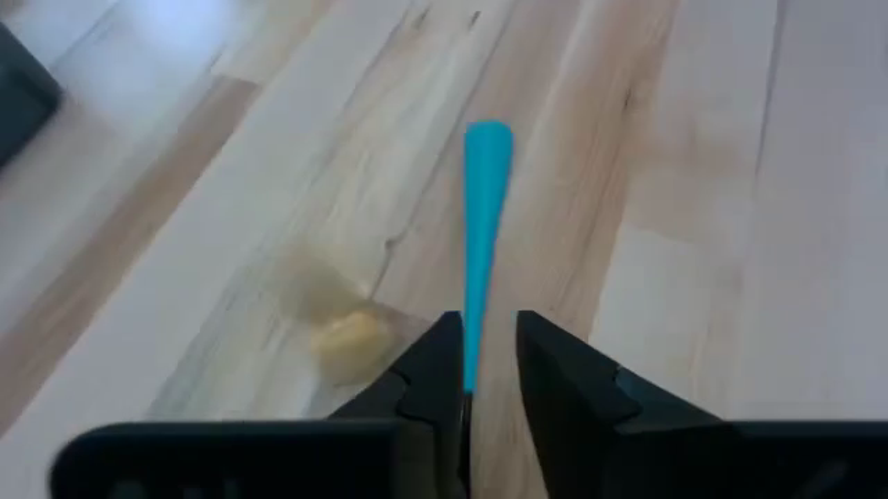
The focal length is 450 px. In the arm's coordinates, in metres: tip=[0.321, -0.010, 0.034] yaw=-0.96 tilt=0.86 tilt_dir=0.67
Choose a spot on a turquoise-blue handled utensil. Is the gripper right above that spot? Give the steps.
Turquoise-blue handled utensil: at (489, 133)
Spot straight below the gripper: (489, 374)
Error right in the picture ≈ 0.003 m
Error up in the picture ≈ 0.097 m
Picture right, in the arm's axes = (cos(yaw), sin(yaw)) = (cos(-0.96), sin(-0.96)) = (0.574, -0.819)
Picture up, in the arm's axes = (-sin(yaw), cos(yaw)) = (0.819, 0.574)
Move = error right × picture right + error up × picture up = 0.003 × (0.574, -0.819) + 0.097 × (0.819, 0.574) = (0.081, 0.053) m
Goal = tip + move = (0.321, -0.010) + (0.081, 0.053) = (0.402, 0.043) m
Distance to move = √(0.081² + 0.053²) = 0.097 m
Lined up (within 0.02 m)? 0.097 ≥ 0.02, so no
